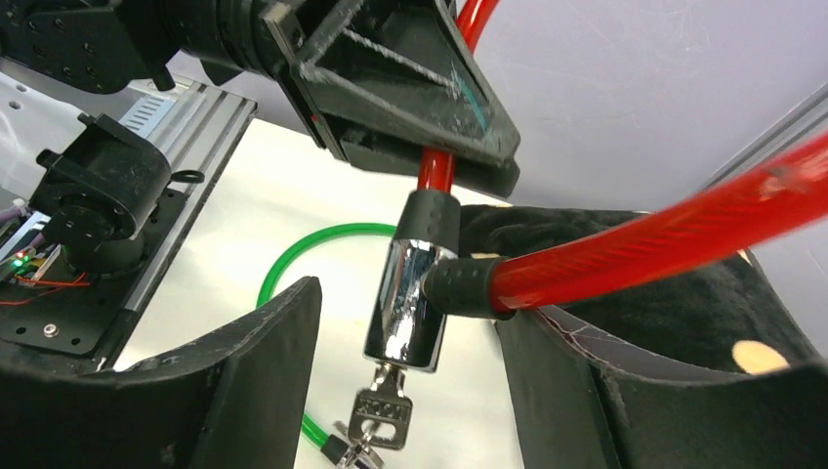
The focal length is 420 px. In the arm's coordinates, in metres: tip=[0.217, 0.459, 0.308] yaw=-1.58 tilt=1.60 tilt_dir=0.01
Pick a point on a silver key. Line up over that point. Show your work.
Silver key: at (384, 419)
Going straight down, the gripper lands at: (407, 283)
Error right in the image ≈ -0.006 m
Error up in the image ≈ -0.047 m
Image right, in the arm's axes = (cos(yaw), sin(yaw)) = (cos(-1.58), sin(-1.58)) = (-0.009, -1.000)
Image up, in the arm's axes = (-sin(yaw), cos(yaw)) = (1.000, -0.009)
Move = error right × image right + error up × image up = -0.006 × (-0.009, -1.000) + (-0.047) × (1.000, -0.009) = (-0.047, 0.006) m
New position = tip + move = (0.217, 0.459) + (-0.047, 0.006) = (0.170, 0.465) m
Distance to move = √((-0.047)² + 0.006²) = 0.047 m
Already lined up (within 0.02 m)? 0.047 ≥ 0.02, so no
